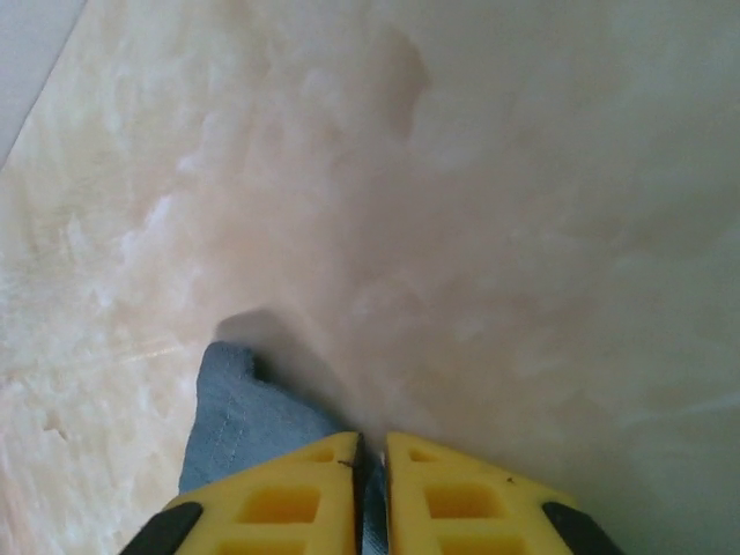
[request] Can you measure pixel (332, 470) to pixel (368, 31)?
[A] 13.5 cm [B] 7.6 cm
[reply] [B]
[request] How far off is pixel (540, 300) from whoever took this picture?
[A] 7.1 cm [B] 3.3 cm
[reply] [A]
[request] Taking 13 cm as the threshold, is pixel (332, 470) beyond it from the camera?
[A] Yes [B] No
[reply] [B]
